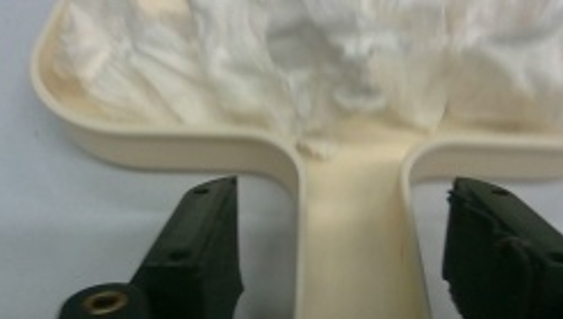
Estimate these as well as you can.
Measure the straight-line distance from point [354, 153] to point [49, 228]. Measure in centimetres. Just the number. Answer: 8.4
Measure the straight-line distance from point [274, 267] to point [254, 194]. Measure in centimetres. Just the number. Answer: 2.4
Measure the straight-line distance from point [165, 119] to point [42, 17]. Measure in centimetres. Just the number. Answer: 8.8
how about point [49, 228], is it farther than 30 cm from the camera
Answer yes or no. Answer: No
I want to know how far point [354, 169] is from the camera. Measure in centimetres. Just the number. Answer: 13.1
